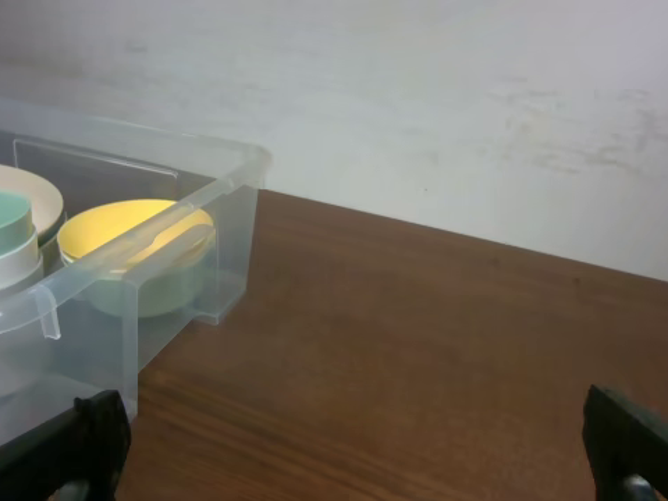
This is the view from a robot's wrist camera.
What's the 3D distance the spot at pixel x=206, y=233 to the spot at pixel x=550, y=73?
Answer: It's about 16.6 inches.
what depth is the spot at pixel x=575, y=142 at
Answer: Looks like 20.4 inches.
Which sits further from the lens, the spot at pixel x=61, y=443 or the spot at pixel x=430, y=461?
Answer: The spot at pixel x=430, y=461 is further away.
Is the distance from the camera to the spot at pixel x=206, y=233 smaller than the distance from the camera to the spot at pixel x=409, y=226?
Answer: yes
